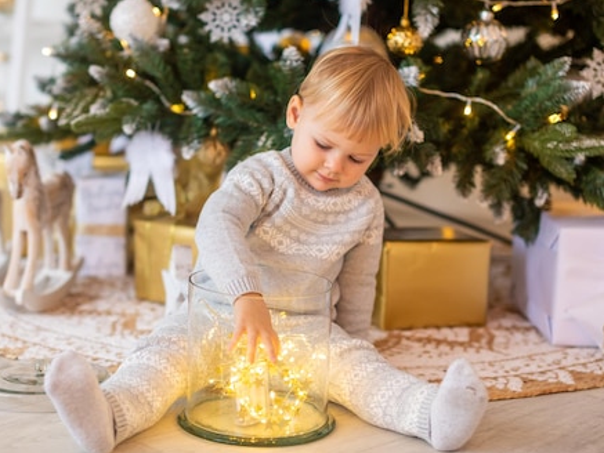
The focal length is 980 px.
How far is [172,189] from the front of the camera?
1680 mm

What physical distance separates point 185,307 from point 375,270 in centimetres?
27

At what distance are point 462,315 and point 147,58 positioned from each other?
0.67m

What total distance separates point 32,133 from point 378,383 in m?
0.92

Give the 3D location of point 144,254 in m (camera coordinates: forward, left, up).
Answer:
(1.70, 0.27, -0.05)

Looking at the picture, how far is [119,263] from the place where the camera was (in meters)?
1.87

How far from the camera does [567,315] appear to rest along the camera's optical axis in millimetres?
1521

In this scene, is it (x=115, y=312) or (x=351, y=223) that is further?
(x=115, y=312)

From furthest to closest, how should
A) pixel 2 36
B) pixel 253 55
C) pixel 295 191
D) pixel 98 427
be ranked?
pixel 2 36 → pixel 253 55 → pixel 295 191 → pixel 98 427

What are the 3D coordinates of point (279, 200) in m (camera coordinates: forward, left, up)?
(1.27, 0.03, 0.03)

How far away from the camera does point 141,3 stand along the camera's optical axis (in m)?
1.59

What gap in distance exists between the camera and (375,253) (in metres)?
1.37

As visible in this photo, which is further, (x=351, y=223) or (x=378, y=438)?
(x=351, y=223)

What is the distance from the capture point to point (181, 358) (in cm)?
117

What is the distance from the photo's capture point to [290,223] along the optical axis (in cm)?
128

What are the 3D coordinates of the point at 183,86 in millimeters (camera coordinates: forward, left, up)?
(1618, 197, 233)

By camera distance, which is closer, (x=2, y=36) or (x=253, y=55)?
(x=253, y=55)

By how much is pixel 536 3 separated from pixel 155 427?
2.90ft

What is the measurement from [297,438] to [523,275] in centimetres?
77

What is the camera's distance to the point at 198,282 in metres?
1.19

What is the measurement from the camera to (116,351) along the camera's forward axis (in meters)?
1.40

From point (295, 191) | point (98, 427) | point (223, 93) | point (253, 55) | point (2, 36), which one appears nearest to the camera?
point (98, 427)

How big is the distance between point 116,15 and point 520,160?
69 centimetres
